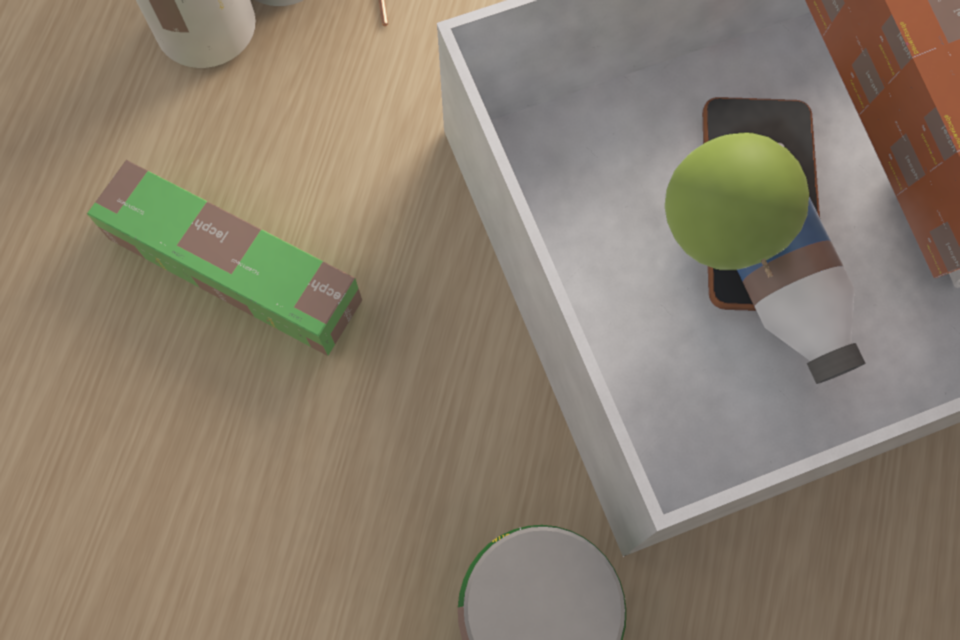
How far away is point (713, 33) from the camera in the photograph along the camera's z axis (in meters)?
0.68

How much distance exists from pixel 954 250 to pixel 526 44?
268 millimetres

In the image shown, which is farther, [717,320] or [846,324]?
[717,320]

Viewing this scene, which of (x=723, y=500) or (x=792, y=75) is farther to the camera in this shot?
(x=792, y=75)

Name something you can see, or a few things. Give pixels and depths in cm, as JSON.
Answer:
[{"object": "box", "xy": [227, 257], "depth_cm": 60.5}]

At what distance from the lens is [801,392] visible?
0.62 m

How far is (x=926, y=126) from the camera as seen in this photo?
0.52 metres

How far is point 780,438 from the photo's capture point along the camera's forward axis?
60.9 centimetres

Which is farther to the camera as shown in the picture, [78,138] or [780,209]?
[78,138]

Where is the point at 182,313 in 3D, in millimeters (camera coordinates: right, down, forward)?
(-187, -4, 637)

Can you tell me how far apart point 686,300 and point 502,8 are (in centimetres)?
21.2

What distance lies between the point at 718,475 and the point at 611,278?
13.8cm

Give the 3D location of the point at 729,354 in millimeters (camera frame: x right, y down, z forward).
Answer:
(154, 21, 626)

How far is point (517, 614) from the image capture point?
0.49 m

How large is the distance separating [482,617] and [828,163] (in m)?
0.38

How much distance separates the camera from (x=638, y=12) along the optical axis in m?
0.62

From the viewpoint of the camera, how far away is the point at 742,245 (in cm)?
52.8

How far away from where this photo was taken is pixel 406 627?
0.58 meters
